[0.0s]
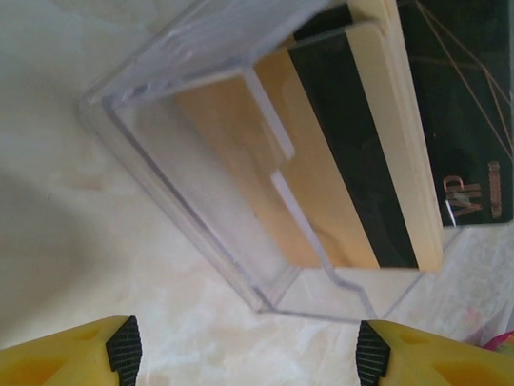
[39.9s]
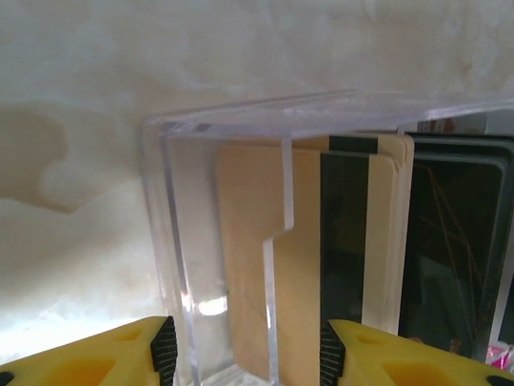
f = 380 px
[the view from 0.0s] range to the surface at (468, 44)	8.9 cm
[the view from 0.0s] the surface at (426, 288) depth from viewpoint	28.2 cm
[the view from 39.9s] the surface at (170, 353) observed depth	9.0 cm
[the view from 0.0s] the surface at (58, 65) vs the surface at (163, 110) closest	the surface at (58, 65)
